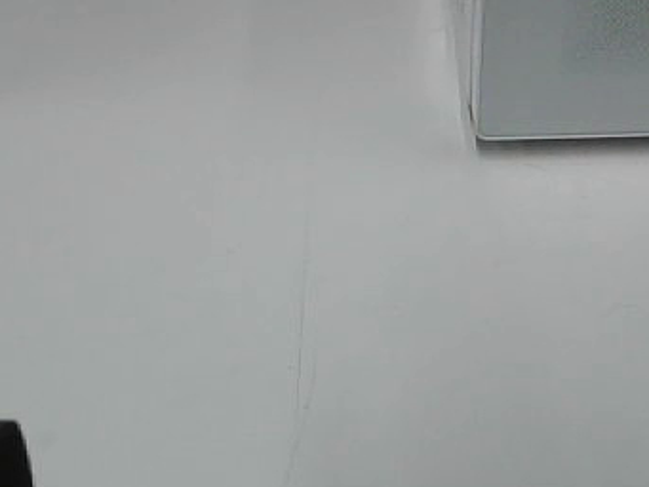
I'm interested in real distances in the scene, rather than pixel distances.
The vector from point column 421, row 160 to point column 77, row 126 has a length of 0.212 m.
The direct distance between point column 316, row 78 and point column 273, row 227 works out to 0.127 m.
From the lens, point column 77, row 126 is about 0.584 m away.
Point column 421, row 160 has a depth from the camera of 0.537 m.
